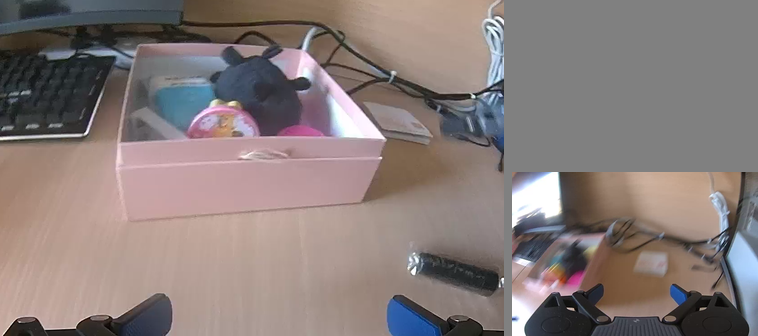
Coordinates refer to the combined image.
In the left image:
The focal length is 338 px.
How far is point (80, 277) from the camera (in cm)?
19.6
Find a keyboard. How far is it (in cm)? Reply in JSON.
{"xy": [7, 98], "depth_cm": 26.2}
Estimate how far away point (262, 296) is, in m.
0.217
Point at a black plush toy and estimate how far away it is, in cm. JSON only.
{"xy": [260, 94], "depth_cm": 27.1}
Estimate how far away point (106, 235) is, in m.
0.224
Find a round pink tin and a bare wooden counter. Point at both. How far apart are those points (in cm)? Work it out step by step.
Round pink tin: at (224, 123), depth ≈ 24.1 cm
Bare wooden counter: at (232, 270), depth ≈ 22.7 cm
Gap across the image ≈ 10.5 cm
Depth gap = 24.1 - 22.7 = 1.4 cm
Distance = √(gap across the image² + depth gap²) = √(10.5² + 1.4²) = 10.6 cm
